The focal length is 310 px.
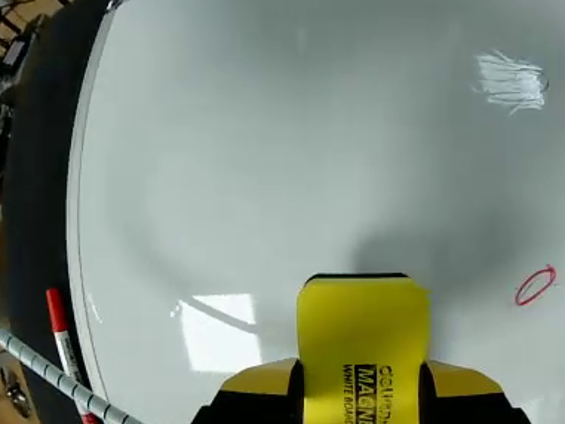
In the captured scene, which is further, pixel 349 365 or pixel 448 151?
pixel 448 151

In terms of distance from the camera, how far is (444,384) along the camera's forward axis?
2.88 inches

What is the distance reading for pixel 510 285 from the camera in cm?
16.0

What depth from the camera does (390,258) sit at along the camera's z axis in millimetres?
177

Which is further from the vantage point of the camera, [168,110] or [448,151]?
[168,110]

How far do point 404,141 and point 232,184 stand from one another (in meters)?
0.112

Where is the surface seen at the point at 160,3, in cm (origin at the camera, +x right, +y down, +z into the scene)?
(-13.1, -19.5, 23.6)

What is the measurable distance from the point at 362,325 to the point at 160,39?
0.265 m

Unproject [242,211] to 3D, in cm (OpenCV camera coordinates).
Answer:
(-2.5, -0.1, 19.5)

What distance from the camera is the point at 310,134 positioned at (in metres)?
0.193

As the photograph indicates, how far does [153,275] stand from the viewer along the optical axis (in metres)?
0.202

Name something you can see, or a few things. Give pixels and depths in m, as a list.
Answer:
- eraser [361,378]: 0.092 m

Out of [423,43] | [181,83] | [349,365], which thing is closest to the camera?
[349,365]

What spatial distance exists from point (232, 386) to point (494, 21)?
0.297 m

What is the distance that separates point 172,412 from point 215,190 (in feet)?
0.546

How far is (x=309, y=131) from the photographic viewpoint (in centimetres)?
19.4

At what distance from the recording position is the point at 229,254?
7.62 inches

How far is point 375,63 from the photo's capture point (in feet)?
0.629
